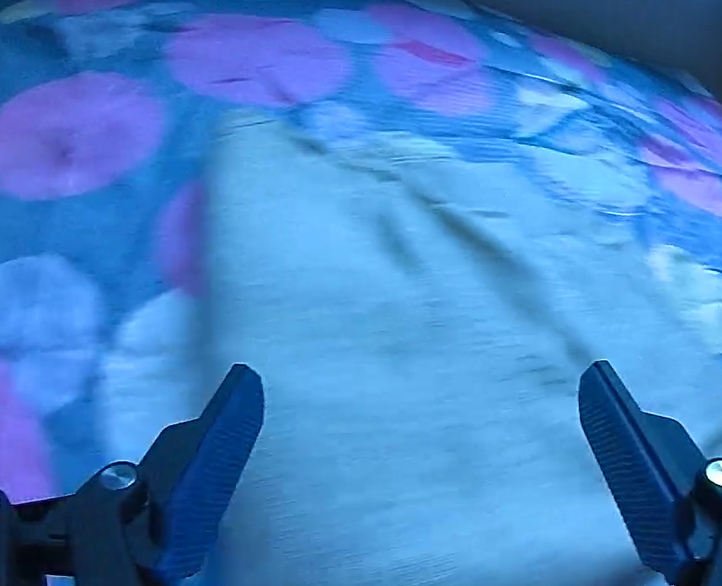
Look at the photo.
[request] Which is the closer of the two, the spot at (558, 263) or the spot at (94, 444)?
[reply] spot at (94, 444)
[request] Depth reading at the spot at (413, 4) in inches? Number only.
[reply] 22.3
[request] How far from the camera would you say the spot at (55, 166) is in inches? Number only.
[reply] 10.3
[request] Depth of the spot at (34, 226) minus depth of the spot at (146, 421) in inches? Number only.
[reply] 1.8
